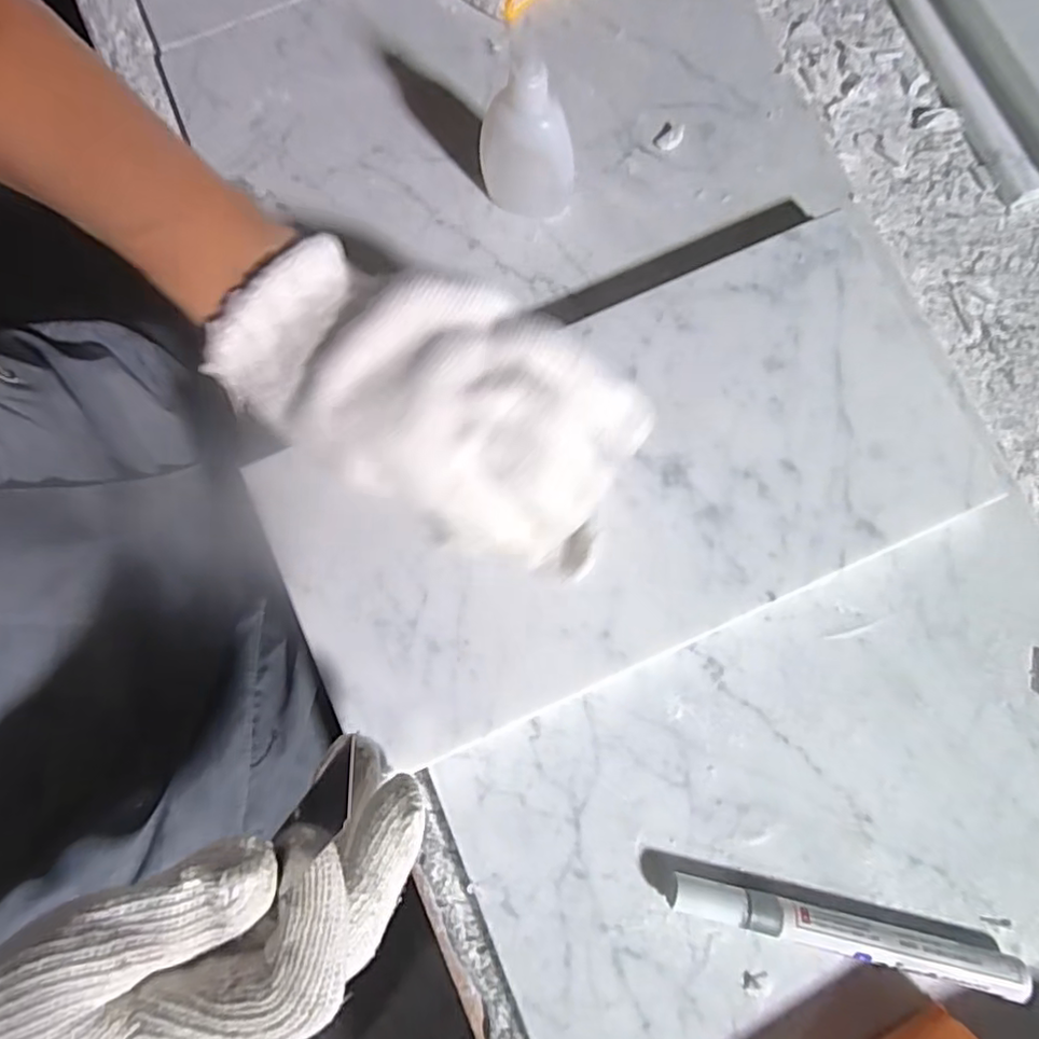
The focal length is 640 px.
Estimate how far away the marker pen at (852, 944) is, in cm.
26.6
